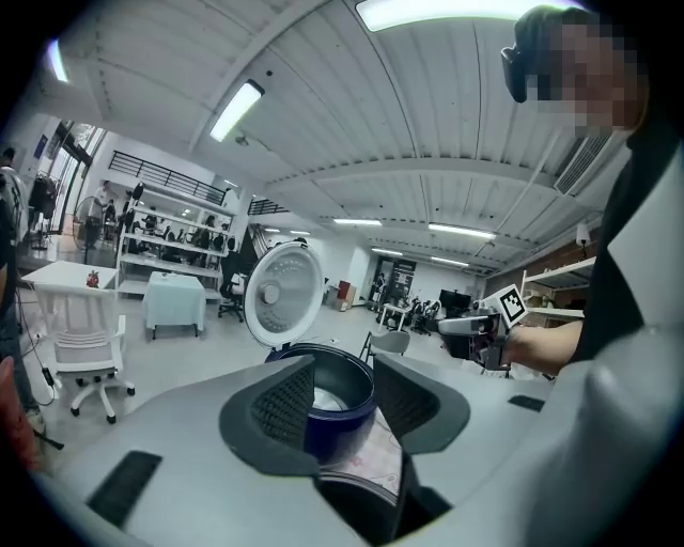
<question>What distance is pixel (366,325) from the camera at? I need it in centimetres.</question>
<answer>That's 416.7 centimetres.</answer>
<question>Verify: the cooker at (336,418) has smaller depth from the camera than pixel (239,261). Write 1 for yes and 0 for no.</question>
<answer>1</answer>
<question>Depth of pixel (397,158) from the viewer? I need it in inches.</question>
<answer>The depth is 72.5 inches.</answer>
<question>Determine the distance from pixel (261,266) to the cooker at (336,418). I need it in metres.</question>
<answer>Around 0.308 metres, point to point.</answer>
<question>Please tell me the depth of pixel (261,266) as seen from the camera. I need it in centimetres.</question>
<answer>Its depth is about 30.1 centimetres.</answer>
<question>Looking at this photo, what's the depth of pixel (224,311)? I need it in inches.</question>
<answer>95.0 inches or so.</answer>
